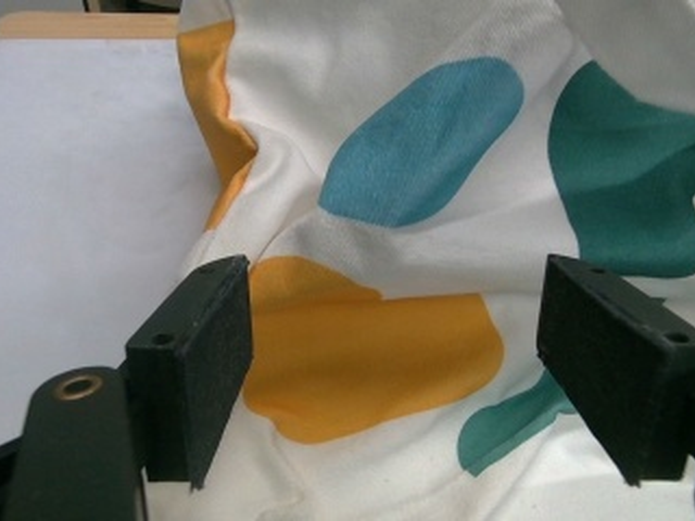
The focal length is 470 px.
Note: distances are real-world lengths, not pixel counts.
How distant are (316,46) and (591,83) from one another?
4.11 inches

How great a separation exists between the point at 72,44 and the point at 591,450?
406 millimetres

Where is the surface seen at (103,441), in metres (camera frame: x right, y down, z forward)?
(-0.029, 0.022, 0.056)

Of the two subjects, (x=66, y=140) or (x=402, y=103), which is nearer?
(x=402, y=103)

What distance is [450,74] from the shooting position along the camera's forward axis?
135 millimetres

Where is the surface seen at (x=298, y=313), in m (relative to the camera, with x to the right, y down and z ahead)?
(-0.017, 0.018, 0.160)

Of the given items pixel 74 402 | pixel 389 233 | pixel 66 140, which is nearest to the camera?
pixel 74 402

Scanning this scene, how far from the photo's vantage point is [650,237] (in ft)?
0.52

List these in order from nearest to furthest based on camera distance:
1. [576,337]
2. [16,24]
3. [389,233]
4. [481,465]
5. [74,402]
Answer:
[74,402] < [576,337] < [389,233] < [481,465] < [16,24]

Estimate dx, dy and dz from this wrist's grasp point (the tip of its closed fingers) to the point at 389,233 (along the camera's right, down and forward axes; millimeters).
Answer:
(2, -15, 20)

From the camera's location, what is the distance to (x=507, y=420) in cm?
18.8

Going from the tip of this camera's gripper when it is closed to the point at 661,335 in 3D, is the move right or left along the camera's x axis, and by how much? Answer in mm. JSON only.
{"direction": "right", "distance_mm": 37}

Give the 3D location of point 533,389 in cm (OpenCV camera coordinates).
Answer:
(7.8, 5.4, 19.8)

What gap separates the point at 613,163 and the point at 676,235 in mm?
33

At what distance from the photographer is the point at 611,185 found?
0.16m

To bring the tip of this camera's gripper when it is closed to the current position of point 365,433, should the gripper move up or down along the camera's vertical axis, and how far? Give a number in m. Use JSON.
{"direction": "down", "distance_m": 0.058}

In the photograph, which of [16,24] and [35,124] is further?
[16,24]

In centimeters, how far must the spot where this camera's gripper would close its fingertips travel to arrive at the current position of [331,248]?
3.1

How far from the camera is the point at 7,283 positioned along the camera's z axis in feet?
0.65

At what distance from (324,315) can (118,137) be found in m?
0.19

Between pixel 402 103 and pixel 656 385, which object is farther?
pixel 402 103

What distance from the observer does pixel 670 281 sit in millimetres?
165

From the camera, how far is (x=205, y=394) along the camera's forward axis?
0.08 meters

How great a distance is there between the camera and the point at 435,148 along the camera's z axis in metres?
0.13

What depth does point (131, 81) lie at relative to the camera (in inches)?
12.54

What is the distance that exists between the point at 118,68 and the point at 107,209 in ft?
0.48
